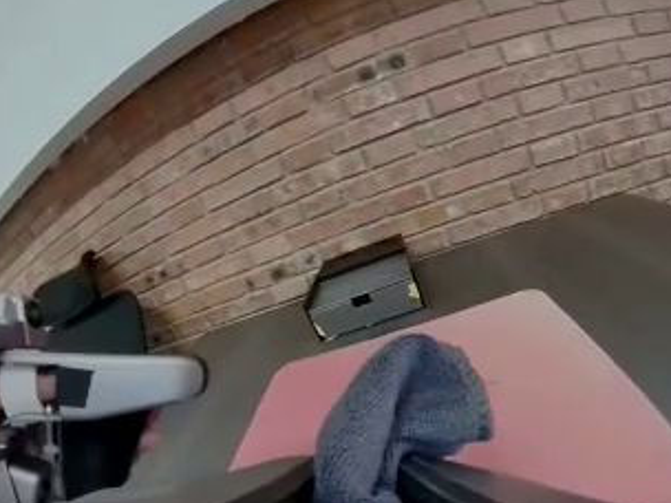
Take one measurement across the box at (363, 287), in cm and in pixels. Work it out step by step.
Real size ≈ 20.2 cm
Opposite edges: (305, 308), (411, 271)
Size in pixels = √((411 - 305)² + (308 - 271)²) = 112 px
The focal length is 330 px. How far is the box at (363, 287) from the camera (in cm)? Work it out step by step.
Depth = focal length × real size / size in pixels = 330 × 20.2 / 112 = 59.5 cm
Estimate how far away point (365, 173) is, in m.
0.734
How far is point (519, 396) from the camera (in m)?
0.308
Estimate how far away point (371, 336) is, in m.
0.545
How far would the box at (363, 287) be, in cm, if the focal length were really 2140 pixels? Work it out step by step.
Depth = focal length × real size / size in pixels = 2140 × 20.2 / 112 = 386.0 cm
